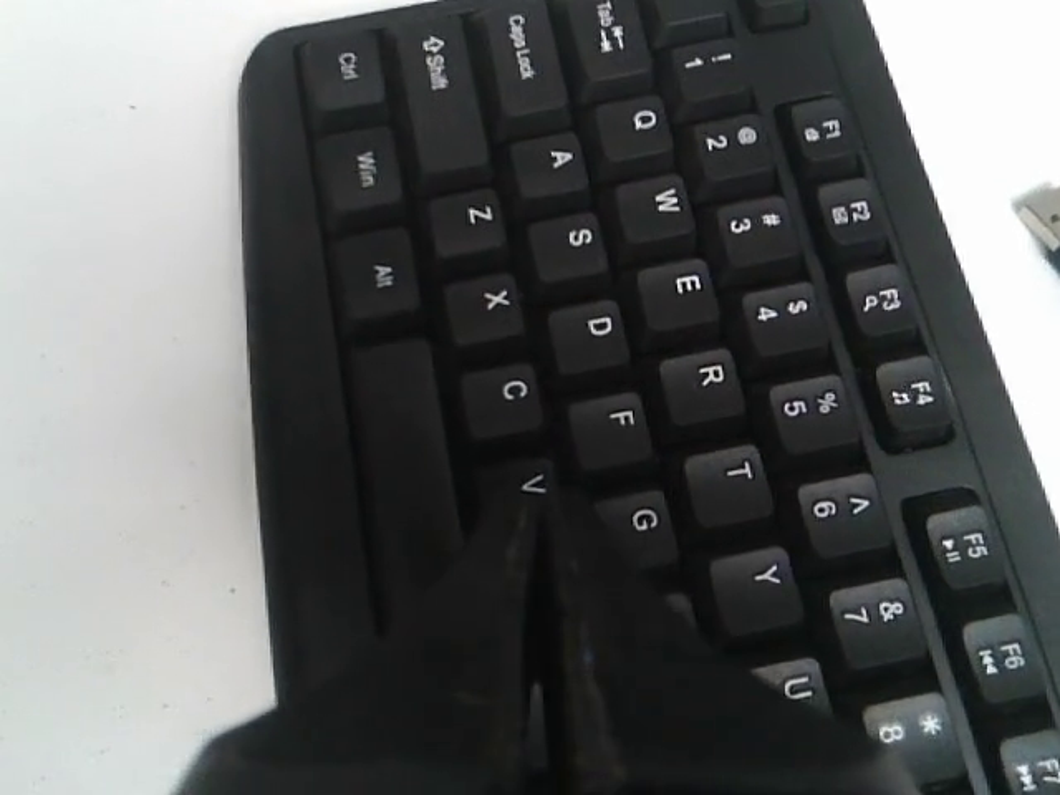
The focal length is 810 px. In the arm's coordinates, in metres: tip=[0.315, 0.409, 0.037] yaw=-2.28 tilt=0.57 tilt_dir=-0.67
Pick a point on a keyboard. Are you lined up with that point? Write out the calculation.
Keyboard: at (620, 249)
Spot straight below the gripper: (537, 584)
Offset right in the picture ≈ 0.016 m
Offset up in the picture ≈ 0.066 m
Picture right, in the arm's axes = (cos(yaw), sin(yaw)) = (cos(-2.28), sin(-2.28)) = (-0.651, -0.759)
Picture up, in the arm's axes = (-sin(yaw), cos(yaw)) = (0.759, -0.651)
Move = offset right × picture right + offset up × picture up = 0.016 × (-0.651, -0.759) + 0.066 × (0.759, -0.651) = (0.040, -0.055) m
New position = tip + move = (0.315, 0.409) + (0.040, -0.055) = (0.355, 0.354) m
Length of the move = √(0.040² + (-0.055)²) = 0.068 m
Lined up (within 0.02 m)? 0.068 ≥ 0.02, so no
